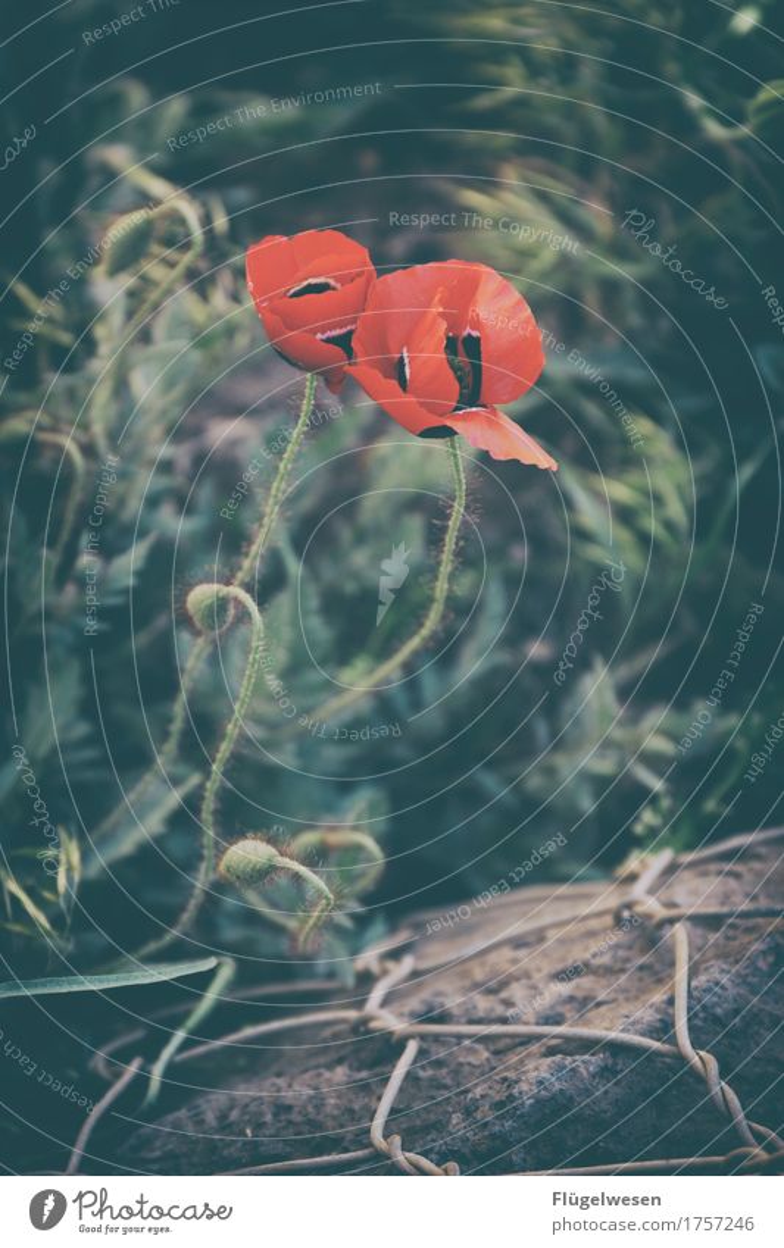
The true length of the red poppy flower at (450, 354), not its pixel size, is 8 cm.
